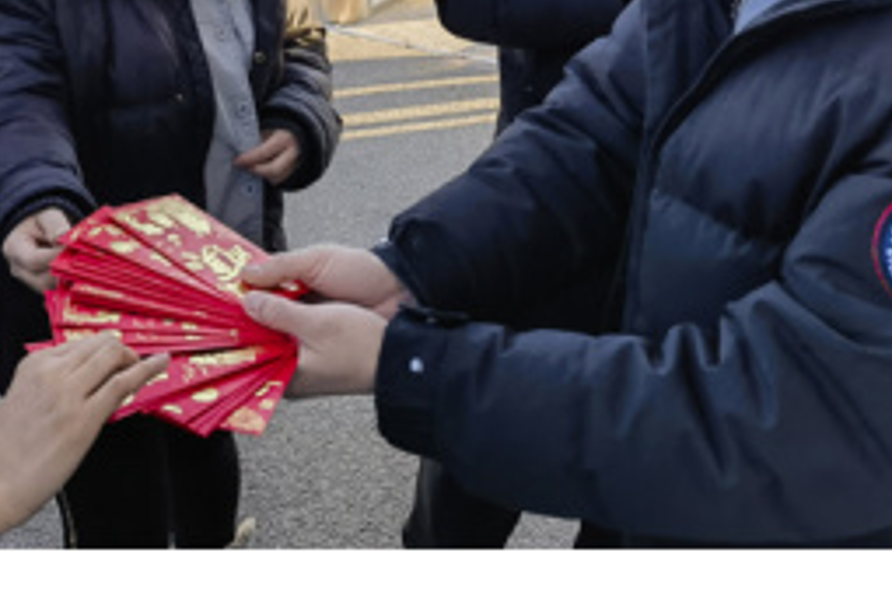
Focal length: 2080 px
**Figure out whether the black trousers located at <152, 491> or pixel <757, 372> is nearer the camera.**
pixel <757, 372>

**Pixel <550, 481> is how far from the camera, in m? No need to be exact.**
1.5 m

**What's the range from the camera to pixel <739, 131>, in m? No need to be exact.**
1.5 m

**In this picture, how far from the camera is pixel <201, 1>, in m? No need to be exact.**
2.2 m

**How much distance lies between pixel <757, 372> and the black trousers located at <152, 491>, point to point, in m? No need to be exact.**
0.8 m

